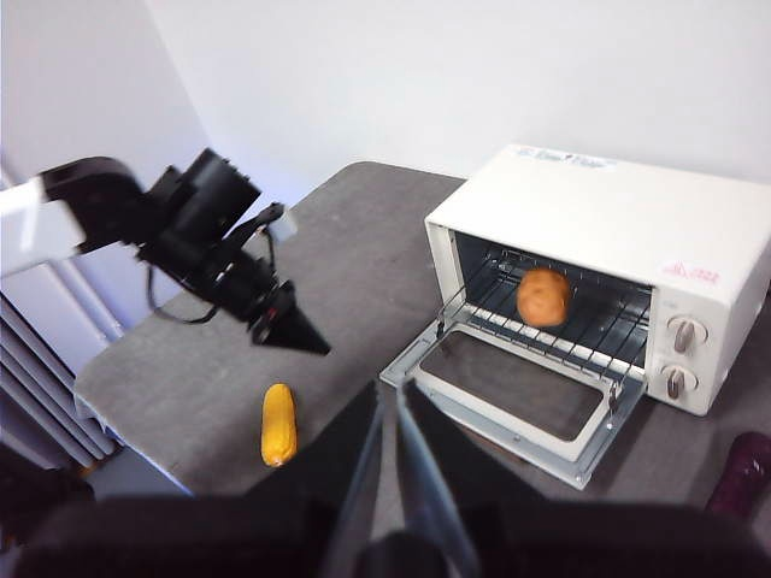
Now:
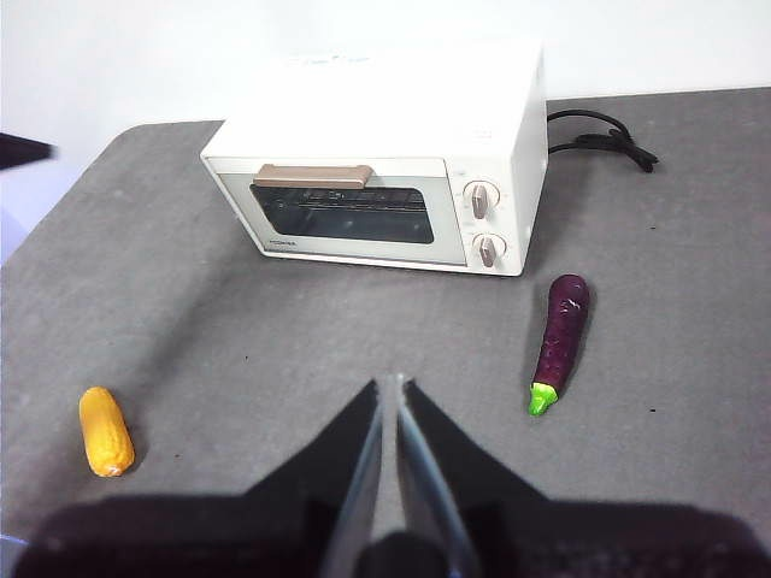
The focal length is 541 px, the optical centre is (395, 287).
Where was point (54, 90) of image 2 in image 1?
[309, 118]
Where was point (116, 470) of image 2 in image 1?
[279, 463]
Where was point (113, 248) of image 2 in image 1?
[321, 265]
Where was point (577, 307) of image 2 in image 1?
[760, 472]
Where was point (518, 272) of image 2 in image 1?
[702, 413]
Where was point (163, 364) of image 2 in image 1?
[337, 381]
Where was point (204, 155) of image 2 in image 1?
[428, 220]
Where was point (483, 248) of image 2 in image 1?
[673, 380]
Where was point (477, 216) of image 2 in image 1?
[677, 349]
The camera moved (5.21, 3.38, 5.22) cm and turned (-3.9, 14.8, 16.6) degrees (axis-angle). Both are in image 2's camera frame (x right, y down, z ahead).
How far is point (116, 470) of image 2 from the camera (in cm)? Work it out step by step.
In image 1: (279, 463)
Lens distortion: small
Without the rotation = (279, 463) rotated by (3.9, -14.8, -16.6) degrees = (183, 484)
Shift in x = 183 - 116 = 67 px
Pixels from centre = 183 - 395 = -212 px
Depth = (focal length * move right - pixels from centre * move ahead) / shift = (541 * 5.21 - (-212) * 5.22) / 67 = (2818.61 - (-1106.64)) / 67 = 3925.25 / 67 = 58.6 cm
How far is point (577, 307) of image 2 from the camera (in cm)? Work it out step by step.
In image 1: (760, 472)
Lens distortion: small
Without the rotation = (760, 472) rotated by (3.9, -14.8, -16.6) degrees = (607, 334)
Shift in x = 607 - 577 = 30 px
Pixels from centre = 607 - 395 = 212 px
Depth = (focal length * move right - pixels from centre * move ahead) / shift = (541 * 5.21 - 212 * 5.22) / 30 = (2818.61 - 1106.64) / 30 = 1711.97 / 30 = 57.1 cm
